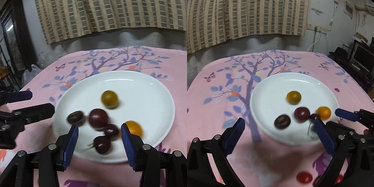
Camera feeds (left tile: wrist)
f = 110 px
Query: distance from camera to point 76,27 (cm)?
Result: 83.9
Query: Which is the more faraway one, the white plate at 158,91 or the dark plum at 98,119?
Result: white plate
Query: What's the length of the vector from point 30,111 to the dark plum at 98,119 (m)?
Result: 0.111
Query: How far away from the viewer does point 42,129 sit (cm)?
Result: 24.5
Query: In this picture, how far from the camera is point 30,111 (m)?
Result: 0.100
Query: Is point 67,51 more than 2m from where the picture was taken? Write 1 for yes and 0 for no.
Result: 0
